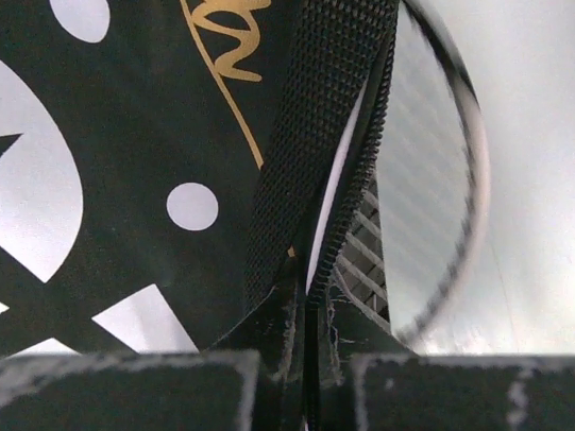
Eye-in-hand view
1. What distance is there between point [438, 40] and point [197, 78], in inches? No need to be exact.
Approx. 5 in
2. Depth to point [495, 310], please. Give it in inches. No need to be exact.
Approx. 12 in
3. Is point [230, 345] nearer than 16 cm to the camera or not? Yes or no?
Yes
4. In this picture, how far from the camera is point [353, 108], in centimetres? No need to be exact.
Approx. 11 cm
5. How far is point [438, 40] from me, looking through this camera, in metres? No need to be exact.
Approx. 0.24 m
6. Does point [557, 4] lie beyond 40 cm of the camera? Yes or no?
No
